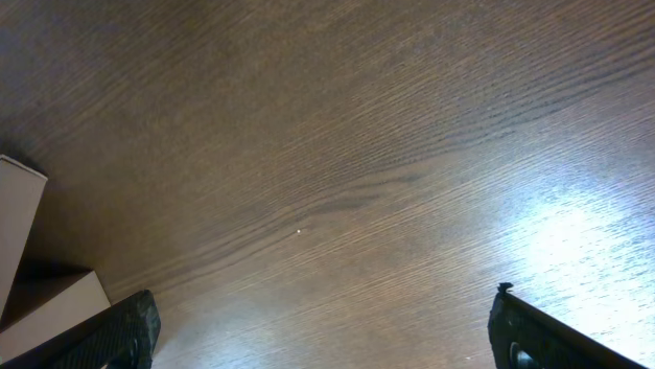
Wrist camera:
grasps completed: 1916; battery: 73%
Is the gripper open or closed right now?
It is open.
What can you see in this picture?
A dark brown wooden surface with visible grain and a bright patch of reflected light, with two black gripper fingers at the bottom and part of a pale, box-like object at the left edge.
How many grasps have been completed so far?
So far, 1916 grasps have been completed.
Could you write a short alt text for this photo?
Two black gripper fingers over a dark wood-grain surface with a bright glare on the right.
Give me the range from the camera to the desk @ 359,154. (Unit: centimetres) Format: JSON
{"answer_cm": 27.2}
